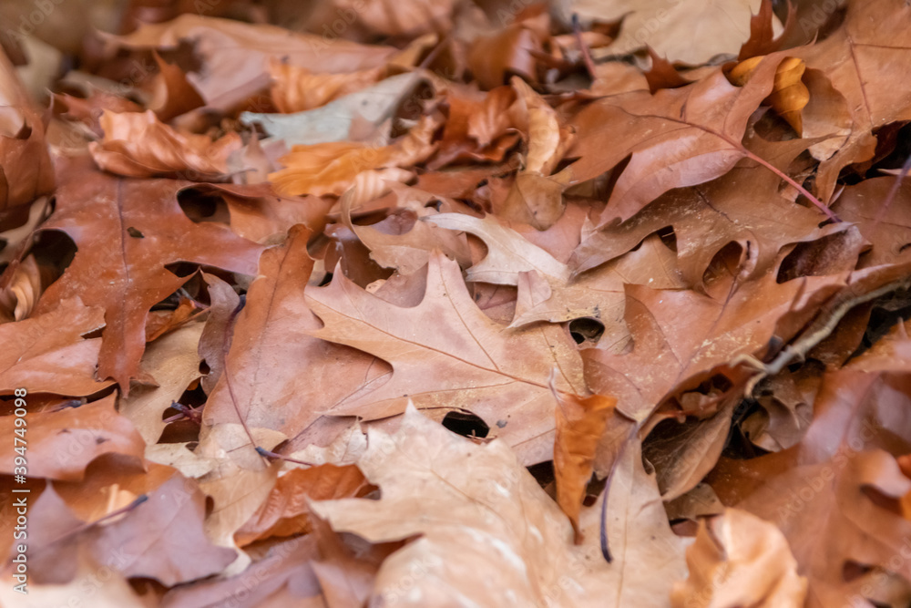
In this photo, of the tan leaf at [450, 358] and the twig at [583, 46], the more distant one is the twig.
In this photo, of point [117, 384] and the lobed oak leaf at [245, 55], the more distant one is the lobed oak leaf at [245, 55].
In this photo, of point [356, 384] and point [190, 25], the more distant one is point [190, 25].
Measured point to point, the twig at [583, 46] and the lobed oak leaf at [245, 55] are 17.4 centimetres apart.
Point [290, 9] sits 39.2 centimetres from the camera.
